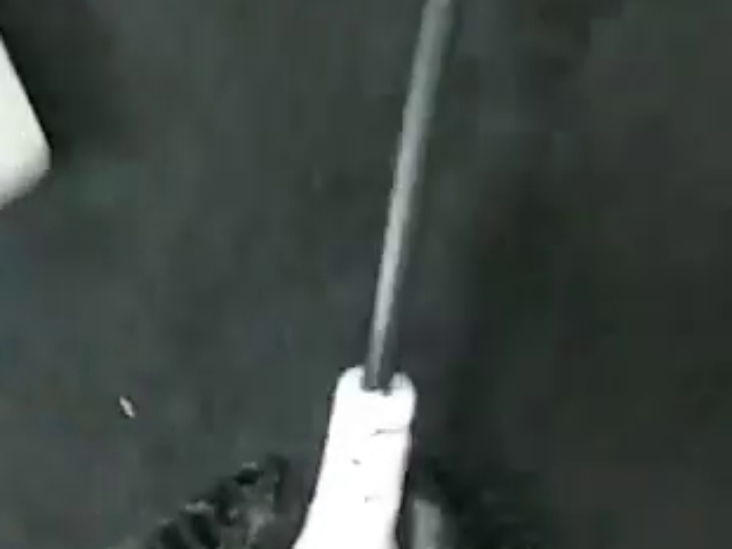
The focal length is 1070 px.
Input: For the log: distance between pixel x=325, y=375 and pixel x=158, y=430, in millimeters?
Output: 24 mm
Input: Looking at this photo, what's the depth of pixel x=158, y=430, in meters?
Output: 0.139 m
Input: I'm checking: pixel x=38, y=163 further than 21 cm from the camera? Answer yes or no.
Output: no
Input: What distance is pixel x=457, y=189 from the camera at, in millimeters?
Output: 126 mm
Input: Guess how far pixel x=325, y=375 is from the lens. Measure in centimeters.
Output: 13.6 cm
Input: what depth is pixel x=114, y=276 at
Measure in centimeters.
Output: 13.2 cm
